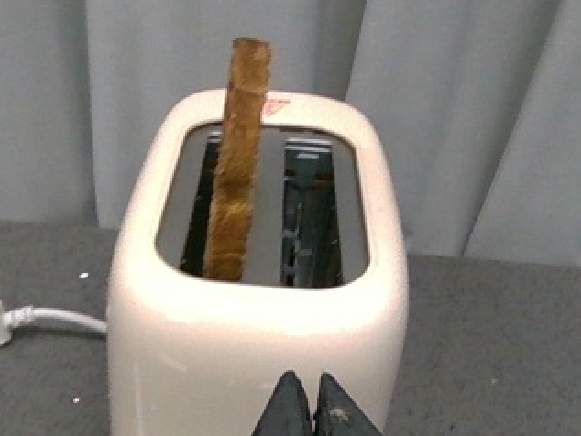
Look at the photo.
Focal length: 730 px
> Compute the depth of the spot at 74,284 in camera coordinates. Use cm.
53.1 cm
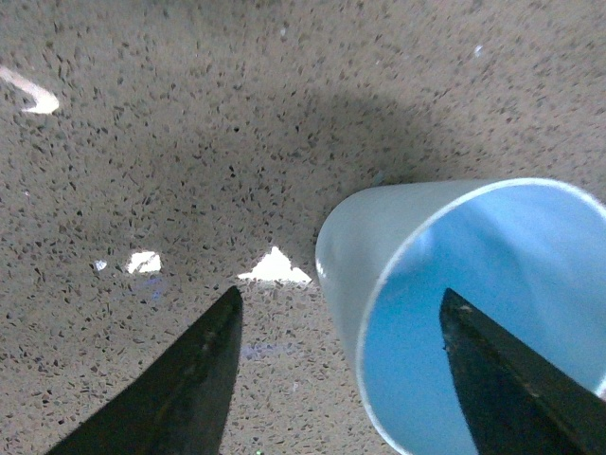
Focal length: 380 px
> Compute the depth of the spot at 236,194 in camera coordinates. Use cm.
15.4 cm
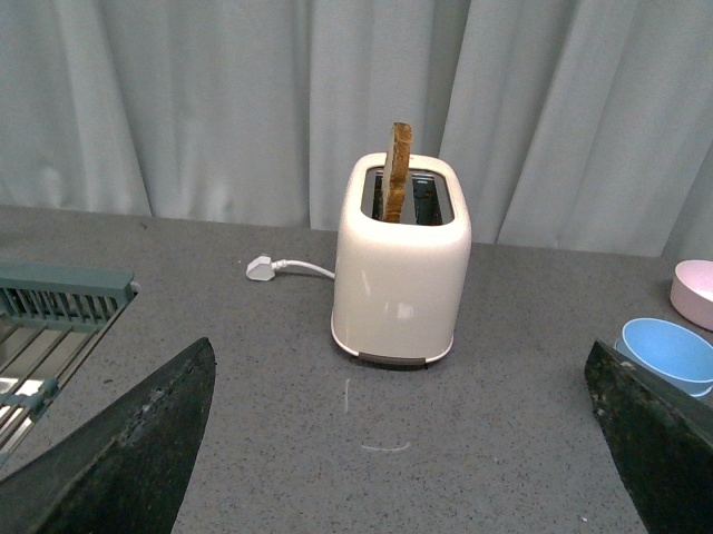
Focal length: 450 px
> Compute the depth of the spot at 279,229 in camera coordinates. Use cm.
72.6 cm
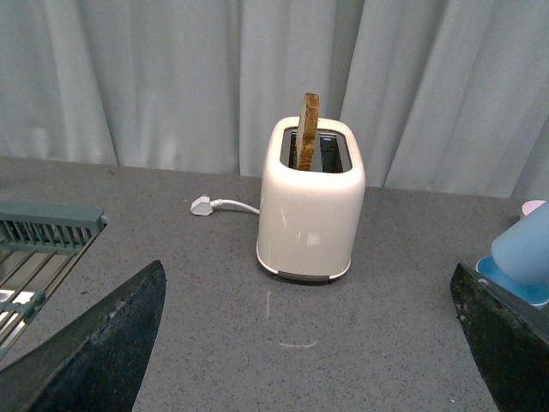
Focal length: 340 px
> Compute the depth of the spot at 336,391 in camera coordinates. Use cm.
35.5 cm
